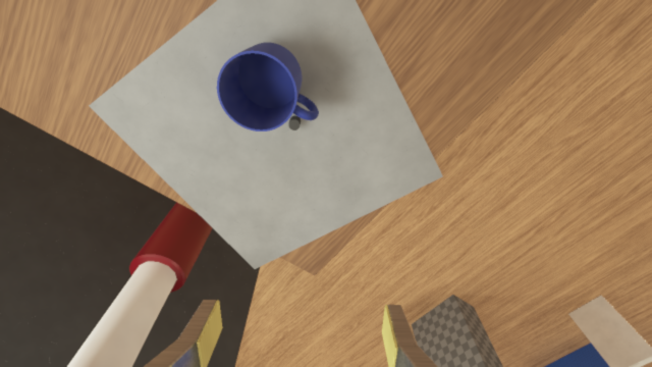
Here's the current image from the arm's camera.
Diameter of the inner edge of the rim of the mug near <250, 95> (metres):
0.07
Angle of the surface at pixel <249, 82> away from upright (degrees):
90
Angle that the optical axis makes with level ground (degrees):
60
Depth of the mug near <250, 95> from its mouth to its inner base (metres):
0.08
